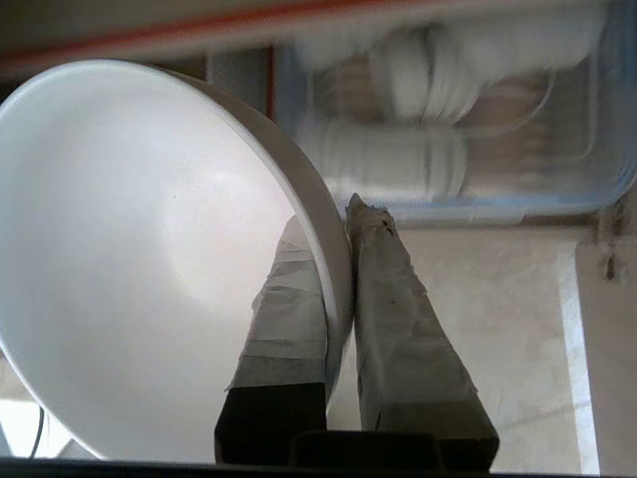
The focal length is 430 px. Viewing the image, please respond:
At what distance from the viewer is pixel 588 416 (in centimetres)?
59.7

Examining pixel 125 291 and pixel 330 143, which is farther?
pixel 330 143

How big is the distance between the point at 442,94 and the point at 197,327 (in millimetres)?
347

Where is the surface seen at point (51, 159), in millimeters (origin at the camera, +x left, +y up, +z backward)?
(83, 25, -129)

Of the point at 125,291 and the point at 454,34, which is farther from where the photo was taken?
the point at 454,34

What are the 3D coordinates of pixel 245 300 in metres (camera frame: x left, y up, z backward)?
(0.029, -0.024, -0.165)

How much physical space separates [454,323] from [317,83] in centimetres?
42.2

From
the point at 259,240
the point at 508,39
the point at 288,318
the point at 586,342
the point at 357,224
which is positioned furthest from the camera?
the point at 586,342

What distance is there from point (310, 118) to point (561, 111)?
0.24 m

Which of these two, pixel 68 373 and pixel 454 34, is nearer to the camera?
pixel 68 373

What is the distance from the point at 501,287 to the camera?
2.130 ft

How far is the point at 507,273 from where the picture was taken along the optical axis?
2.124 ft

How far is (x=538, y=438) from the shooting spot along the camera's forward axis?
618 millimetres

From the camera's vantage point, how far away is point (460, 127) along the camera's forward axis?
42.1 cm

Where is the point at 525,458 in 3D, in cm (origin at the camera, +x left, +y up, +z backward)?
(-30.0, -31.8, -62.5)

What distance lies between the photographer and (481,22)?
1.238ft

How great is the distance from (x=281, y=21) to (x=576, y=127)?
0.30 m

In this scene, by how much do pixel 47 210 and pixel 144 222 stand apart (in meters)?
0.03

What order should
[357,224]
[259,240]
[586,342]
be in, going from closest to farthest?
[357,224] → [259,240] → [586,342]

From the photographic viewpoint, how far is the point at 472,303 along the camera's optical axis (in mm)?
662

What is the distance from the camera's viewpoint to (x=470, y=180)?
0.43 metres

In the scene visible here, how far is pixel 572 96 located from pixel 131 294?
419 mm

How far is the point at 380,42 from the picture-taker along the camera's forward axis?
0.41 m
